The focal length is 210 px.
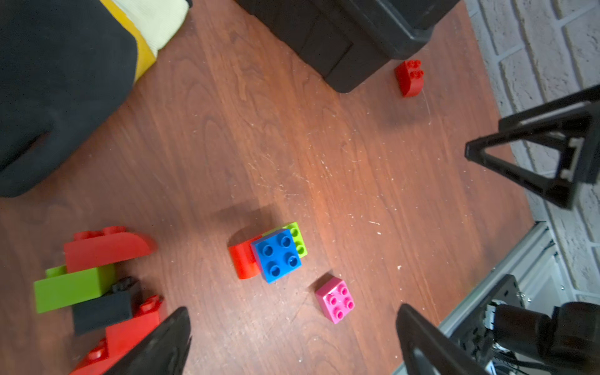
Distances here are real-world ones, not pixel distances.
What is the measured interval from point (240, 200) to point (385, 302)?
226 millimetres

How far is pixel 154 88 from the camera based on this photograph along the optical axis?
201mm

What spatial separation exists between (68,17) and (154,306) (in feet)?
0.738

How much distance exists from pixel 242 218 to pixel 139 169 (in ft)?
0.331

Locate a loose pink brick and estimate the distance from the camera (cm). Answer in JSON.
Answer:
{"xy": [336, 302], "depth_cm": 22.6}

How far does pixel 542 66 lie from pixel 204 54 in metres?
0.649

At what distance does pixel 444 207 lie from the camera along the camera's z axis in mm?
354

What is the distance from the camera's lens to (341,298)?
9.12 inches

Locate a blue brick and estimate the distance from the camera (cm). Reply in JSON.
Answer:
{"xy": [275, 254], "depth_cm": 16.9}

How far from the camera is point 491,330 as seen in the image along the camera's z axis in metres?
0.343

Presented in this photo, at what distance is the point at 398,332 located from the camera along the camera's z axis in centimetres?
9.3

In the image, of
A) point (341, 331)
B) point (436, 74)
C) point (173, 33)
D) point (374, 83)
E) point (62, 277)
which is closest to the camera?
point (62, 277)

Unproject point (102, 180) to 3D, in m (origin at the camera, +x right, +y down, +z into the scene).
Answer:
(-0.162, -0.010, 0.176)

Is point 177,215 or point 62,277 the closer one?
point 62,277

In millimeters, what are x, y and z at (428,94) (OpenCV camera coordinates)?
(239, -165, 377)

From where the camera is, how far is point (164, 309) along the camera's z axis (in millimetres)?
175

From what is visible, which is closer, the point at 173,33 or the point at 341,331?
the point at 173,33

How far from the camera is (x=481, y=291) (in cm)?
36.0

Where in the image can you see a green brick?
(297, 238)

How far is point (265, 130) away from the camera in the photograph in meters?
0.242
